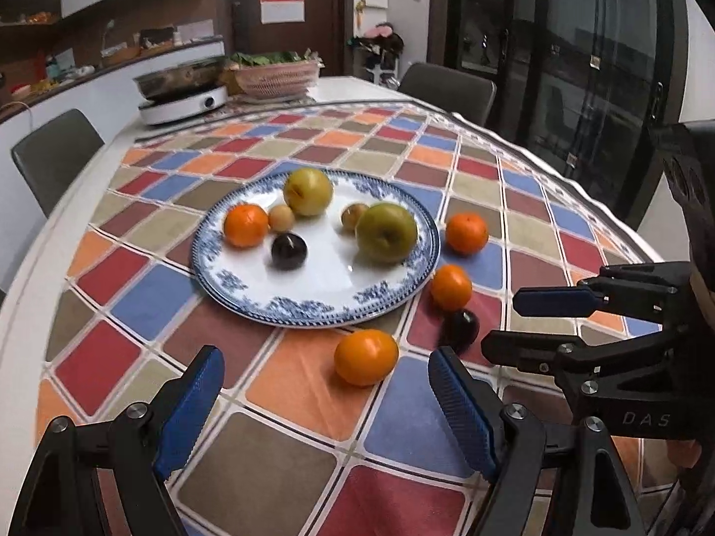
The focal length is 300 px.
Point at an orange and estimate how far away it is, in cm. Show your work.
Location: (367, 355)
Edge pixels: (343, 378), (388, 334)
Size in the image = sqrt((388 - 343)^2 + (378 - 334)^2) = 63 px
Actual size ≈ 3.6 cm
Depth = focal length * actual size / size in the image = 300 * 3.6 / 63 = 17.1 cm
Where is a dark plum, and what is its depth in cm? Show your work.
Location: (290, 250)
Edge pixels: (289, 232), (289, 269)
Size in the image = 269 - 232 = 37 px
Actual size ≈ 2.9 cm
Depth = focal length * actual size / size in the image = 300 * 2.9 / 37 = 23.5 cm
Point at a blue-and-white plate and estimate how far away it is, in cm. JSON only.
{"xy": [336, 288], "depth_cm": 22.4}
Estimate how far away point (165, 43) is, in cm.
132.3
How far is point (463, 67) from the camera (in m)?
1.63
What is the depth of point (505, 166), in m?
0.42
